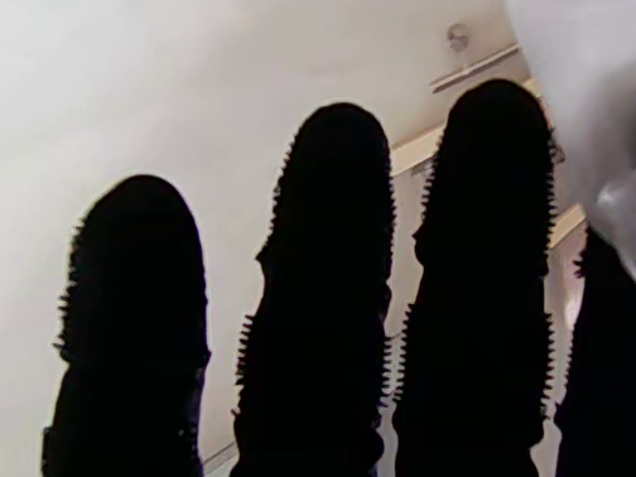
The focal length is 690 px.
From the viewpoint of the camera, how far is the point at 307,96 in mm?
733

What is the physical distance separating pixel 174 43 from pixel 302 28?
128mm

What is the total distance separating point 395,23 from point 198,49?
21.7 cm

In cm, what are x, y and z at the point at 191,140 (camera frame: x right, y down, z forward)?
(-11.6, -9.3, 69.5)

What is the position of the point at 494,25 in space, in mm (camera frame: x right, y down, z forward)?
(213, -256, 811)

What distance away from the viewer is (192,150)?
2.284ft

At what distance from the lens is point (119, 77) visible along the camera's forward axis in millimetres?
660

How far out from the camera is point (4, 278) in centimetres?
65.0

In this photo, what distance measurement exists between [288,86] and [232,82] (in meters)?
0.057

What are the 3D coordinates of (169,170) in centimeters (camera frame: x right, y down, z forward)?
(-13.5, -6.4, 69.3)

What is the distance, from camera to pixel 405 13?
0.762 metres

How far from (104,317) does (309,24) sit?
659mm

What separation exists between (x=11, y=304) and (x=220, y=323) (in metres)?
0.185

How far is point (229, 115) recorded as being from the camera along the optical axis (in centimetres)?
70.5

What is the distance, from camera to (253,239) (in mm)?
735

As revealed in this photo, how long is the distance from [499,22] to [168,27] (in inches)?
15.16

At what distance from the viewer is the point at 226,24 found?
691 millimetres

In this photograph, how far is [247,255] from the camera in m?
0.734
